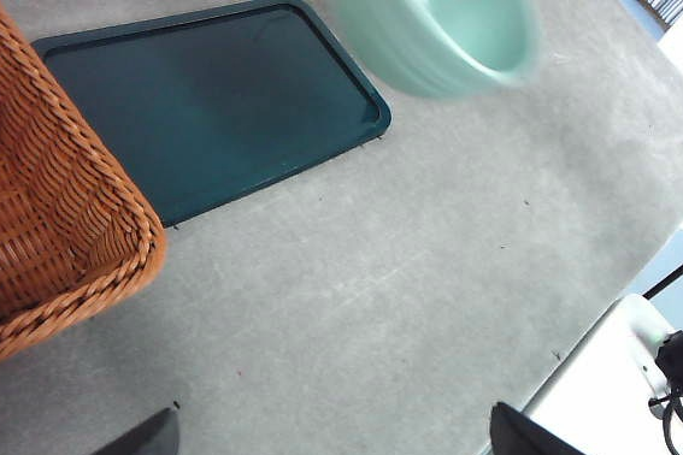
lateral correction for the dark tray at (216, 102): 9.6 centimetres to the left
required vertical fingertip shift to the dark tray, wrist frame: 5.8 centimetres up
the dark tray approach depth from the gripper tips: 35.0 centimetres
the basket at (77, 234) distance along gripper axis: 20.7 centimetres
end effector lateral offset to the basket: 15.2 centimetres to the left
